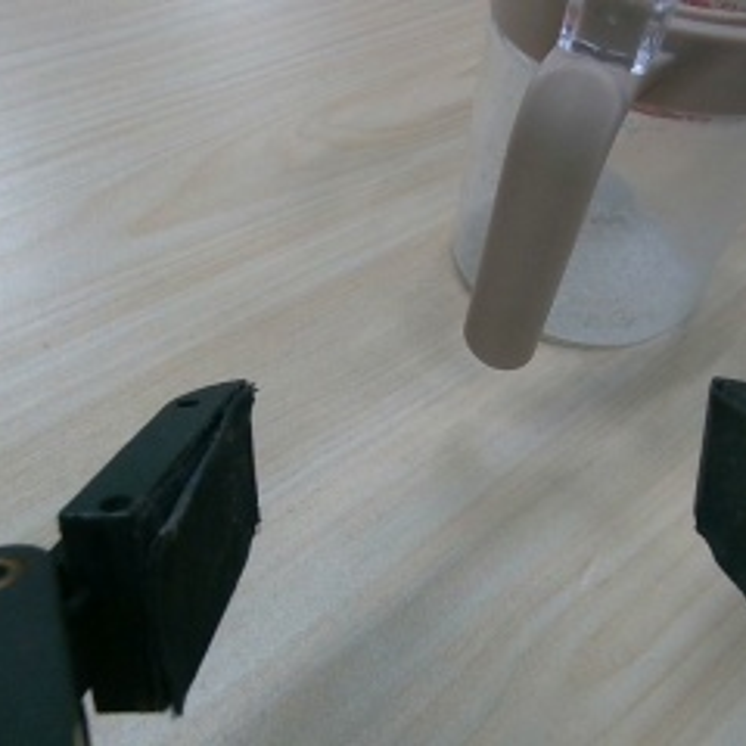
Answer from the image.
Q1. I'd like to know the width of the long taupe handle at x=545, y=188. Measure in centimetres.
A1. 1.6

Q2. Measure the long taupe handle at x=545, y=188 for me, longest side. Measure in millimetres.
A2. 67

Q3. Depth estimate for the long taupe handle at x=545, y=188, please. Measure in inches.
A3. 4.8

